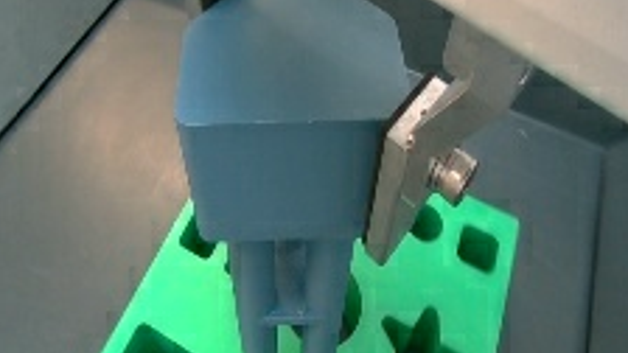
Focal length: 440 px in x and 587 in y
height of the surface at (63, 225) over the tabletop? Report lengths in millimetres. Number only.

0

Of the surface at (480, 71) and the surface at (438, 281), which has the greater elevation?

surface at (480, 71)

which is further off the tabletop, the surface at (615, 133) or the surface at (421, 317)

surface at (421, 317)

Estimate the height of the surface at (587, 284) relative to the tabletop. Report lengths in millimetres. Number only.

0

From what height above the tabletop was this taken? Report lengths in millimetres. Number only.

309

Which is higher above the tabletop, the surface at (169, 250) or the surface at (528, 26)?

surface at (528, 26)

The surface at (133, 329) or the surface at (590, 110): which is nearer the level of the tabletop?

surface at (590, 110)

